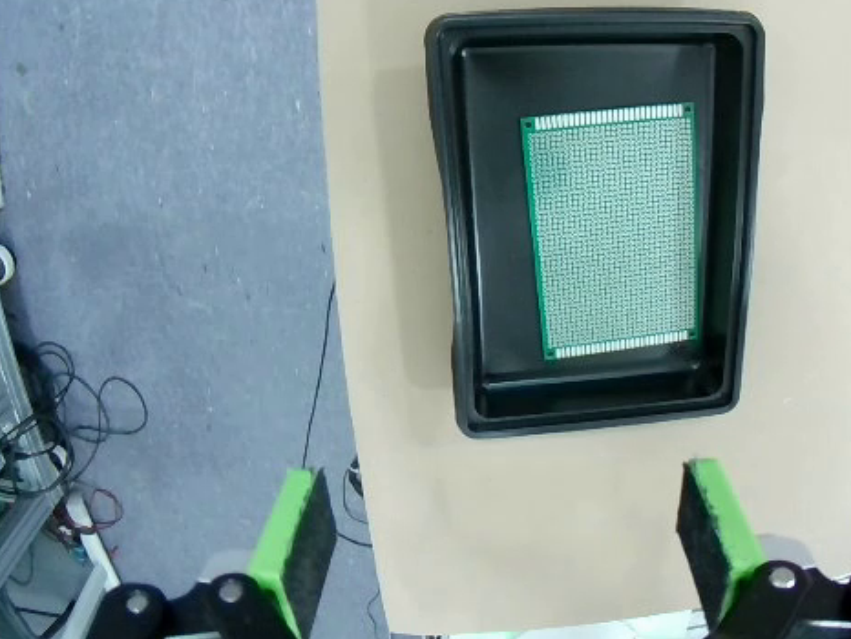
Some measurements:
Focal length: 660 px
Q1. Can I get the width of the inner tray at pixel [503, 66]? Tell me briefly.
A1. The real width of the inner tray at pixel [503, 66] is roughly 131 mm.

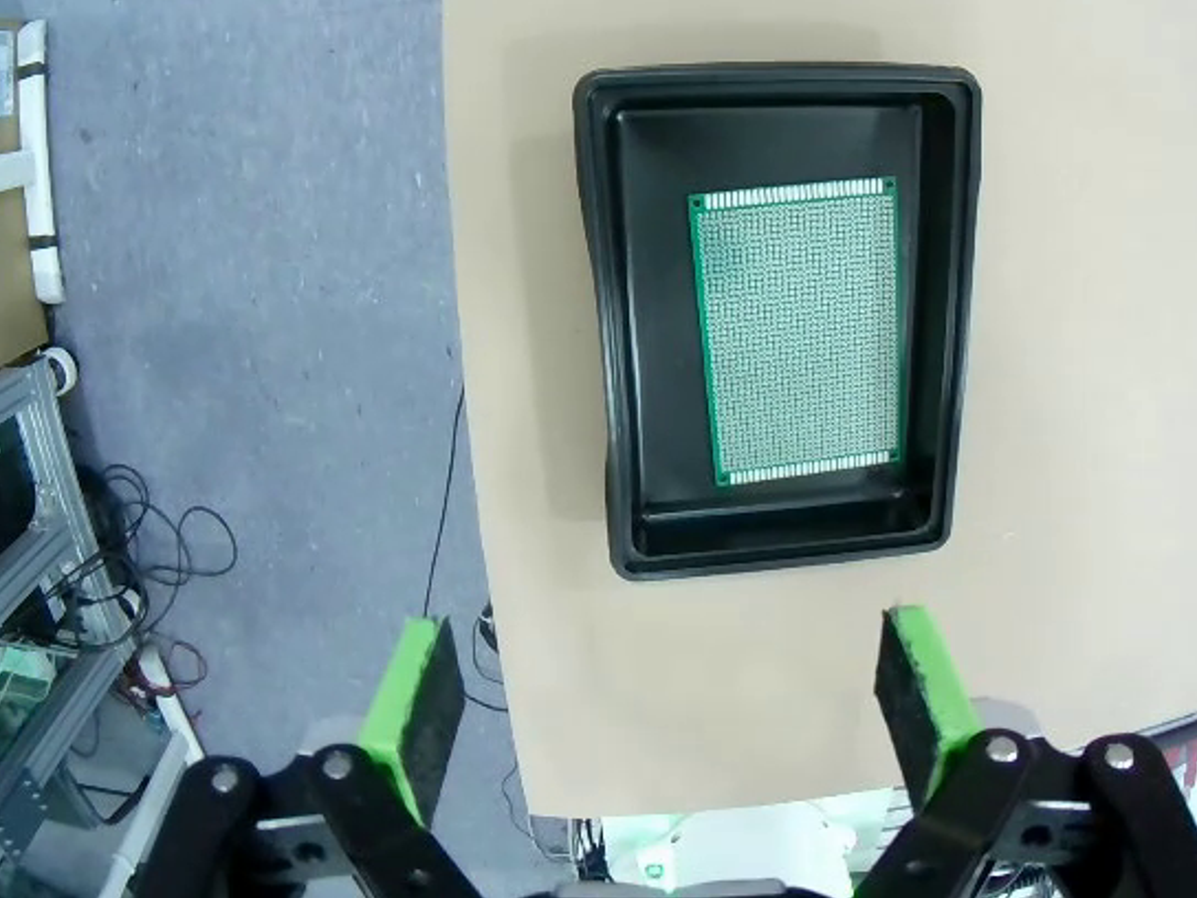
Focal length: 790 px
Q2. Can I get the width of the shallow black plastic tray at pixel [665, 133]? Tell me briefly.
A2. The real width of the shallow black plastic tray at pixel [665, 133] is roughly 132 mm.

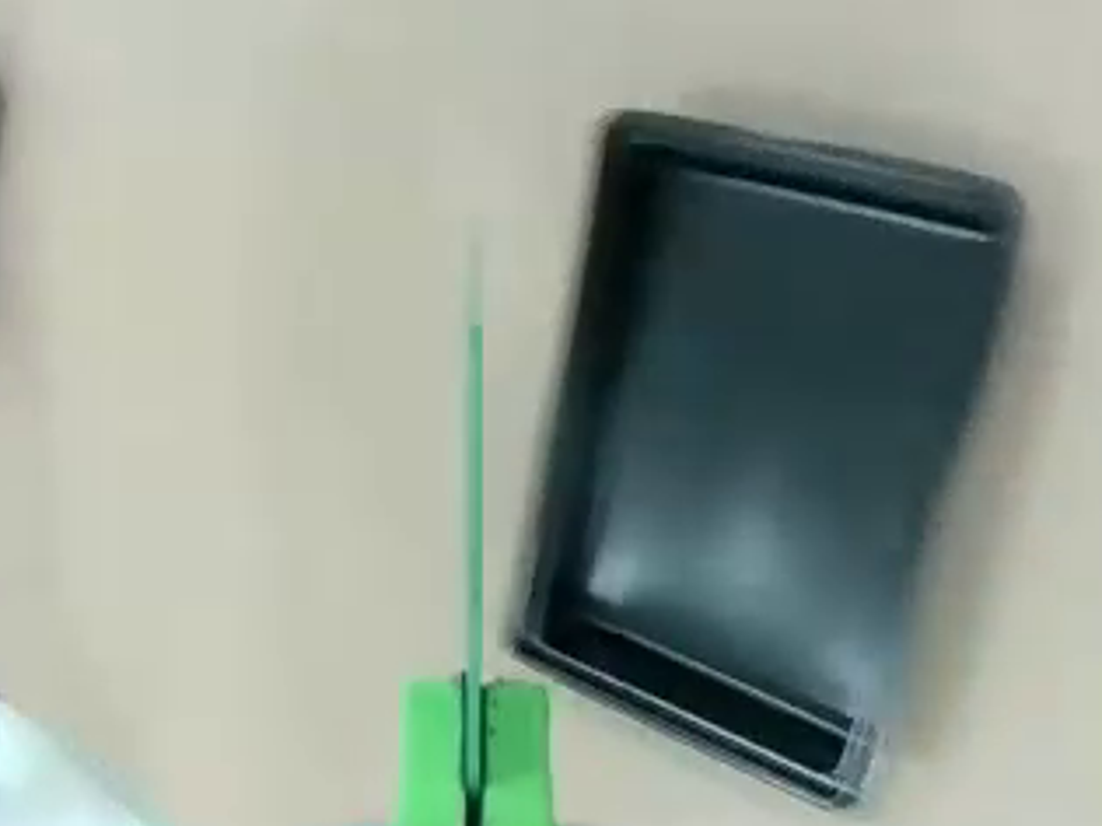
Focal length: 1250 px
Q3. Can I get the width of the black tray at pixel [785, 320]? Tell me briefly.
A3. The real width of the black tray at pixel [785, 320] is roughly 125 mm.

